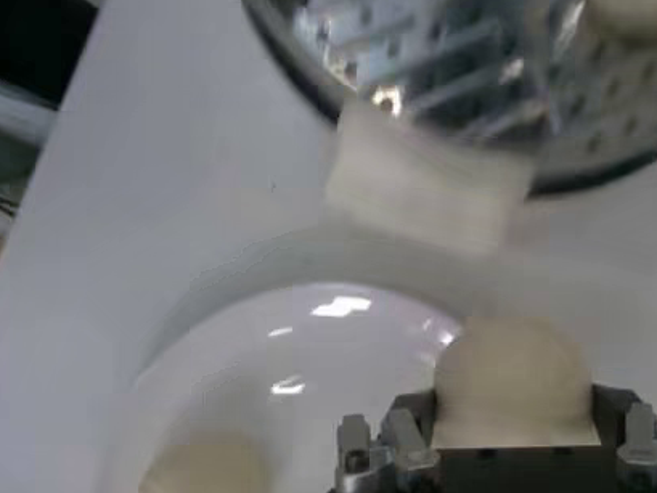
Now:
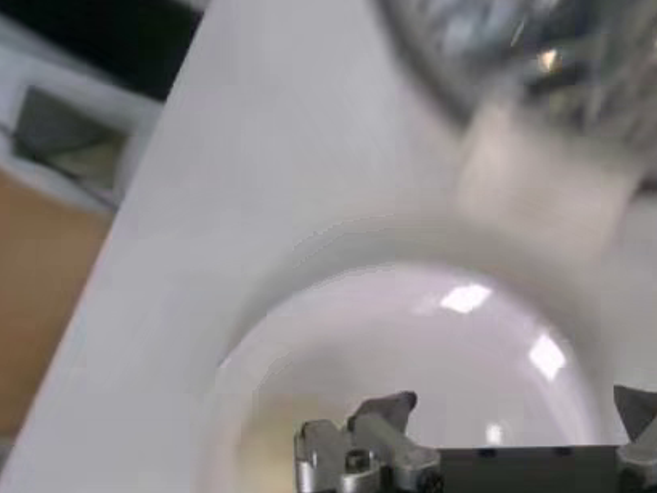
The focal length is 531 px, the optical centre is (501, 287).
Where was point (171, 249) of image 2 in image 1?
[65, 277]
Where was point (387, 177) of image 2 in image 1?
[302, 188]
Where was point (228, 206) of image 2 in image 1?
[129, 227]
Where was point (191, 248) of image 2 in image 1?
[89, 274]
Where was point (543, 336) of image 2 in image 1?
hidden
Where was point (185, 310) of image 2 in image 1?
[83, 342]
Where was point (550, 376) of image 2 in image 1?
hidden
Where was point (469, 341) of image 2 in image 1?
[397, 359]
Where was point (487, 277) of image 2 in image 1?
[415, 289]
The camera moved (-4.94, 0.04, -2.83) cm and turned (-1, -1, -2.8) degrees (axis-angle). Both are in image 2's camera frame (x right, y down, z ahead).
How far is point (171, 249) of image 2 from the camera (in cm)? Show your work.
In image 1: (65, 277)
Lens distortion: too large to triangulate
Estimated depth ≈ 41.4 cm
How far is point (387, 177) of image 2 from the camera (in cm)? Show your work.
In image 1: (302, 188)
Lens distortion: small
Without the rotation = (302, 188) rotated by (1, 1, 2.8) degrees = (317, 170)
Shift in x = 317 − 387 = -70 px
Pixels from centre = 317 − 501 = -184 px
Depth = (focal length × move right − pixels from centre × move ahead) ÷ shift = (531 × (-4.94) − (-184) × (-2.83)) ÷ (-70) = (-2623.14 − 520.72) ÷ (-70) = -3143.86 ÷ (-70) = 44.9 cm
